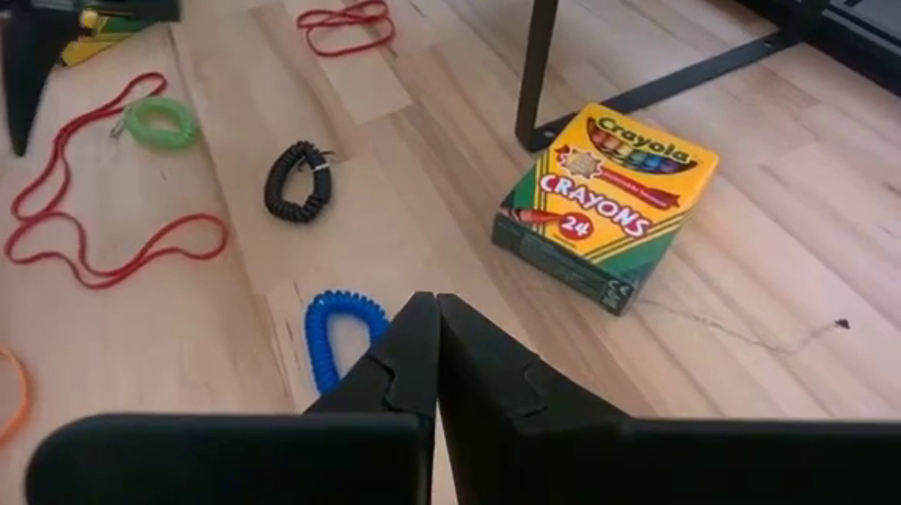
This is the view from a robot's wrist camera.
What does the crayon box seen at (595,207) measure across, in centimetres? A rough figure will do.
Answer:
7 centimetres
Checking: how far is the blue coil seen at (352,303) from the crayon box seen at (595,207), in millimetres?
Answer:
124 millimetres
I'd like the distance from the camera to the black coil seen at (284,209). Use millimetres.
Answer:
285 millimetres
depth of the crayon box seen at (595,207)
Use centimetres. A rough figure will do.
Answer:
24 centimetres
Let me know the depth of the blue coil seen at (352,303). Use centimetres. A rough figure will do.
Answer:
25 centimetres
